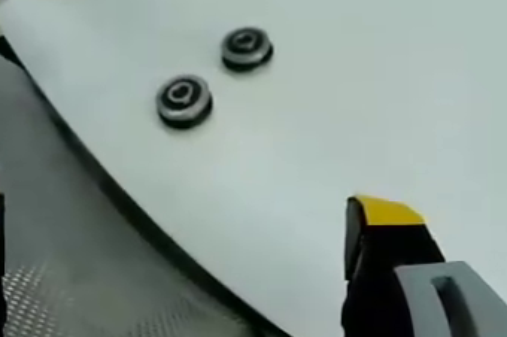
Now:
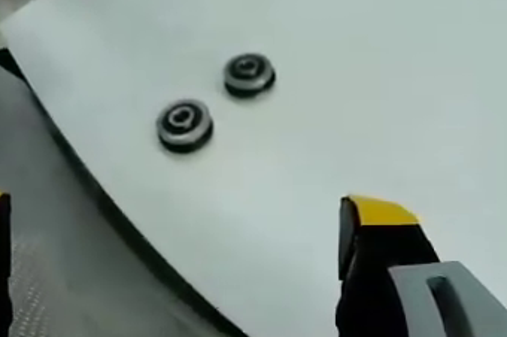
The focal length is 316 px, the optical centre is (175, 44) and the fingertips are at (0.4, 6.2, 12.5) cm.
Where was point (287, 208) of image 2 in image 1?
[288, 184]
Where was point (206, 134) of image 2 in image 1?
[205, 109]
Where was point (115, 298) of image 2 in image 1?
[121, 280]
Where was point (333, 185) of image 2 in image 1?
[331, 167]
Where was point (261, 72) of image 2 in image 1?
[259, 46]
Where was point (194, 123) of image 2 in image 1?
[193, 98]
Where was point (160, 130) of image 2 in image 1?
[159, 106]
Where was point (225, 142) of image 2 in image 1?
[225, 117]
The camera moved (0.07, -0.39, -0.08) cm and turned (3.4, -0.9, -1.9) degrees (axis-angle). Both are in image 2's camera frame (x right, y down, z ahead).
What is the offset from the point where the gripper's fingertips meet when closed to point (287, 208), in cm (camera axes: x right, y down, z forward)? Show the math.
Match in image 1: (288, 184)
Lens distortion: too large to triangulate
Depth by eye ≈ 17.0 cm
Right of the camera ≈ 7.0 cm
Down from the camera ≈ 10.3 cm
Offset = (right, down, depth) − fingertips = (7.0, 10.3, 17.0) − (0.4, 6.2, 12.5) = (6.6, 4.1, 4.5) cm
Between the fingers? no
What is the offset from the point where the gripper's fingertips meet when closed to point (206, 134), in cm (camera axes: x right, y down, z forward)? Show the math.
Match in image 1: (205, 109)
Lens distortion: small
Corrected for the turn = (205, 109) rotated by (-3.4, 0.9, 1.9) degrees = (208, 130)
Disparity in y = 130 − 134 = -4 px, too small to triangulate
Depth by eye ≈ 22.3 cm
Right of the camera = (x − centre x) × depth / focal length = (206 − 175) × 22.3 / 316 = 2.2 cm
Down from the camera = (y − centre y) × depth / focal length = (134 − 44) × 22.3 / 316 = 6.4 cm
Offset = (right, down, depth) − fingertips = (2.2, 6.4, 22.3) − (0.4, 6.2, 12.5) = (1.8, 0.2, 9.8) cm
Between the fingers? no
